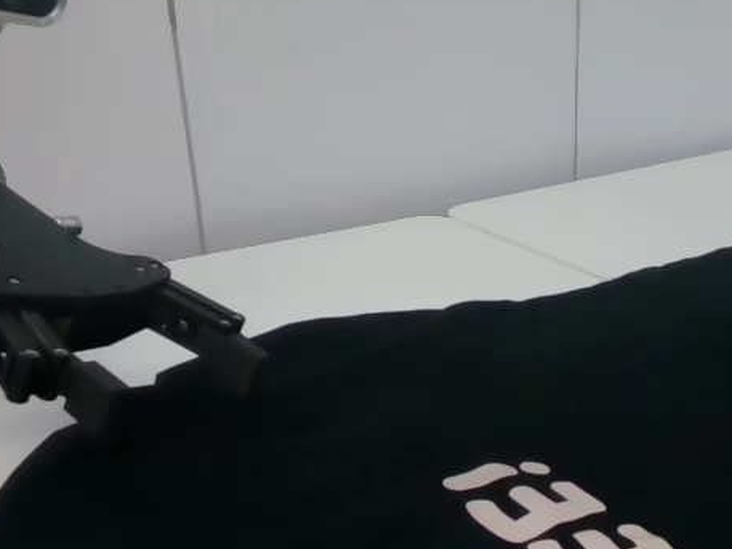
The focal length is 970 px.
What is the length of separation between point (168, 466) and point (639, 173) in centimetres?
66.9

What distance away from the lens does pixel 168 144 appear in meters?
0.829

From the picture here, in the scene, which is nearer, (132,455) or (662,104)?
(132,455)

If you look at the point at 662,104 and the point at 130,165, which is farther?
the point at 662,104

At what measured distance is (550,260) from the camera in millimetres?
735

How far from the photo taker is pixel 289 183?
34.63 inches

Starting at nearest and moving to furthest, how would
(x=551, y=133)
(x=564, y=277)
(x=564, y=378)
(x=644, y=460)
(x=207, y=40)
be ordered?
1. (x=644, y=460)
2. (x=564, y=378)
3. (x=564, y=277)
4. (x=207, y=40)
5. (x=551, y=133)

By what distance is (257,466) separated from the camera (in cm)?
44.6

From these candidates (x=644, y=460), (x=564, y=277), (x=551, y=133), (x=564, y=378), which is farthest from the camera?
(x=551, y=133)

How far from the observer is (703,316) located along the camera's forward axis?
0.594 metres

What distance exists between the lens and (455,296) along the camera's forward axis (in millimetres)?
670

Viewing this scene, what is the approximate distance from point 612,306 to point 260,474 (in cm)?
28.3

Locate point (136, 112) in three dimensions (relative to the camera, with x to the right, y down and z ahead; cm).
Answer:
(-18.8, -13.3, 81.2)

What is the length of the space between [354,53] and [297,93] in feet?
0.210

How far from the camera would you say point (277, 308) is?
0.674 meters

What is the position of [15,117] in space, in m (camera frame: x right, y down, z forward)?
(-0.273, -0.123, 0.777)

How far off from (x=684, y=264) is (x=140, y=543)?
45.0 cm

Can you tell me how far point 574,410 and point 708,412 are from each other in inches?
2.59

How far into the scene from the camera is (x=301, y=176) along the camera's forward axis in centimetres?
88.3

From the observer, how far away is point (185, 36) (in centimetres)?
81.2

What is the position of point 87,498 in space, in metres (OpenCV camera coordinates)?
(-0.121, 0.098, 0.429)

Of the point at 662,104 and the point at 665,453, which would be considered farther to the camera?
the point at 662,104

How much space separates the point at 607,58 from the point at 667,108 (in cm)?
9.6
